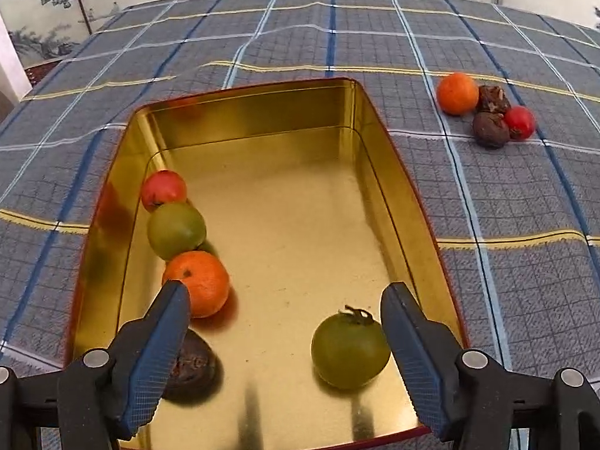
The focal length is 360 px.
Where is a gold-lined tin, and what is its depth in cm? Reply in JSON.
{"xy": [341, 124], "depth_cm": 28.4}
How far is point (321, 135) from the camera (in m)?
0.285
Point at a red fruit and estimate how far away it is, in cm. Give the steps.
Pixel: (163, 189)
Edge pixels: (140, 194), (185, 182)
Span in pixels = √((185 − 140)² + (194 − 182)²) = 47 px
Physical span ≈ 3.1 cm
Depth = focal length × physical span ÷ span in pixels = 360 × 3.1 ÷ 47 = 23.7 cm
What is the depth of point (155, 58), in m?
0.429
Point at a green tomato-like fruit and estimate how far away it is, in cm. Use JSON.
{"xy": [350, 349], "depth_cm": 14.6}
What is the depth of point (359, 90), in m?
0.250
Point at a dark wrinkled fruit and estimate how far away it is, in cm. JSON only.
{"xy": [191, 367], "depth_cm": 15.1}
